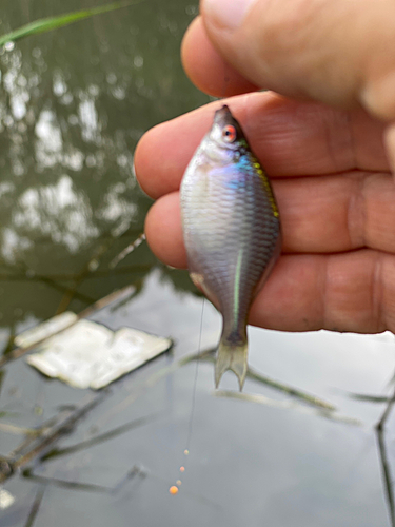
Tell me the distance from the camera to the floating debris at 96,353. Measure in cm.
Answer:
53.3
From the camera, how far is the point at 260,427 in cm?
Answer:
46.5
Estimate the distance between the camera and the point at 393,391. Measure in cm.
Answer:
48.0
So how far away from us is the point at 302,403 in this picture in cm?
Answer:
47.8
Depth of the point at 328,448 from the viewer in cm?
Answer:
44.9
